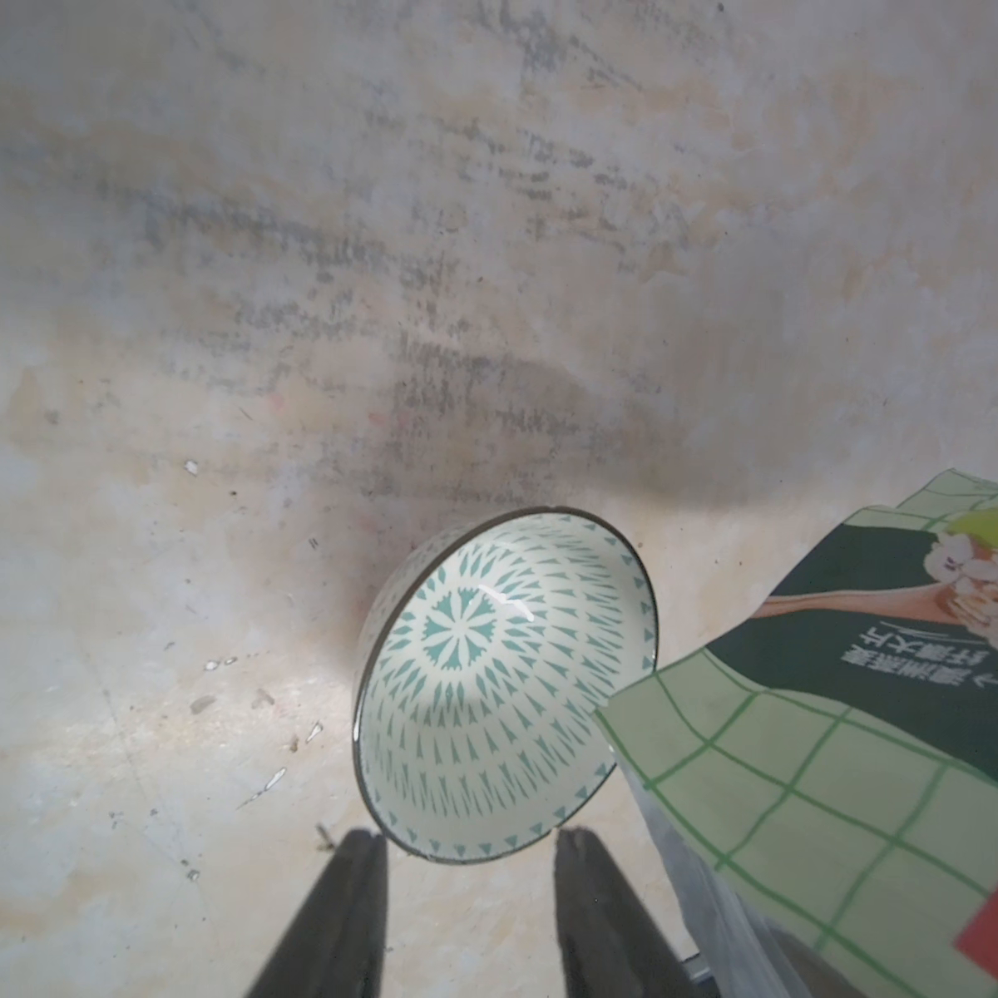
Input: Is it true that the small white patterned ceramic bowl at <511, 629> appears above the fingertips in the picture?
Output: yep
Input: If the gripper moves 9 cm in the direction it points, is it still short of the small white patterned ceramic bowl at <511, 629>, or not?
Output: yep
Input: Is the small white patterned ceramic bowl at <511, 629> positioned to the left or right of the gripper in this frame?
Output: right
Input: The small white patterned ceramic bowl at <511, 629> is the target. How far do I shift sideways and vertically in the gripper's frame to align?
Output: right 2.5 cm, then down 5.4 cm
